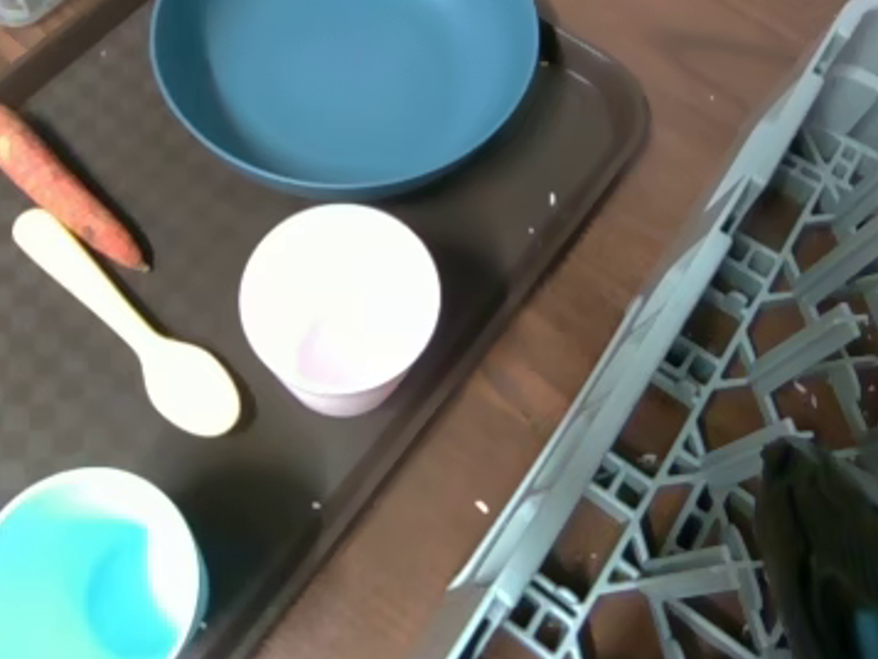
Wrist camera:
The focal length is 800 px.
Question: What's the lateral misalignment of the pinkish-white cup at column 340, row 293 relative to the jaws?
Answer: 0.007 meters left

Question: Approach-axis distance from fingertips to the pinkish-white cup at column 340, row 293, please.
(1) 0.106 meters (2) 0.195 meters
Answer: 2

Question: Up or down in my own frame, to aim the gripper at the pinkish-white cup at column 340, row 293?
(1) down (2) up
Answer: 1

